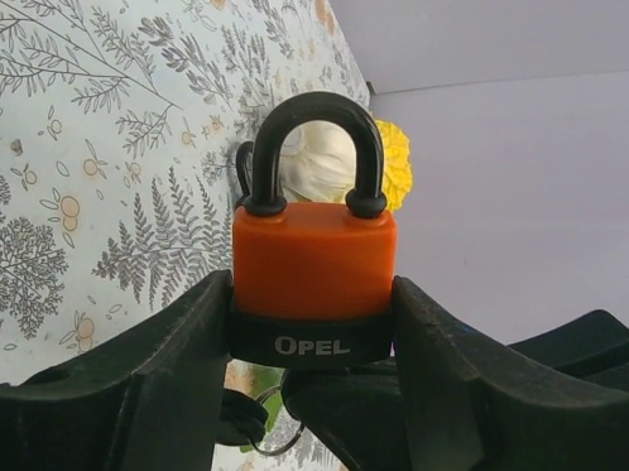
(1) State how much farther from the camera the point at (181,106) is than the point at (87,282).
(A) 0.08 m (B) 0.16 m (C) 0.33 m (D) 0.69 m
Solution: A
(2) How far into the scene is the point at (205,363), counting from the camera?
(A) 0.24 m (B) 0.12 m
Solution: B
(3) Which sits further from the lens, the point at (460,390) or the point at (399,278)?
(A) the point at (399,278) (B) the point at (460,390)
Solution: A
